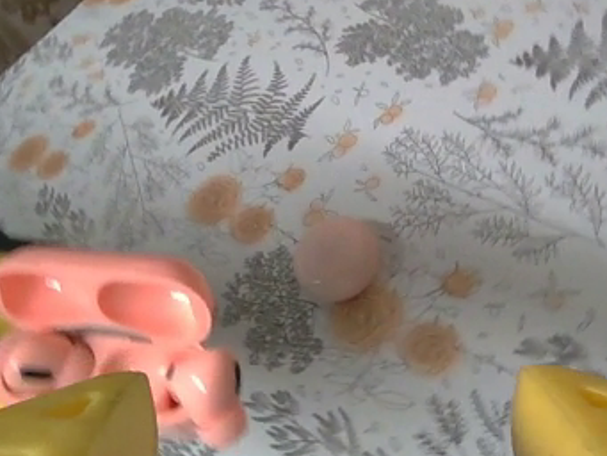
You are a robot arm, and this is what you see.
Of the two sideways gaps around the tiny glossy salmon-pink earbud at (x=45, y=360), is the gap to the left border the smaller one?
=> yes
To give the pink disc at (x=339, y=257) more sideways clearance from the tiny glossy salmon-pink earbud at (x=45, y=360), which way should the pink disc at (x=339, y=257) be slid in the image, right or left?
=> right
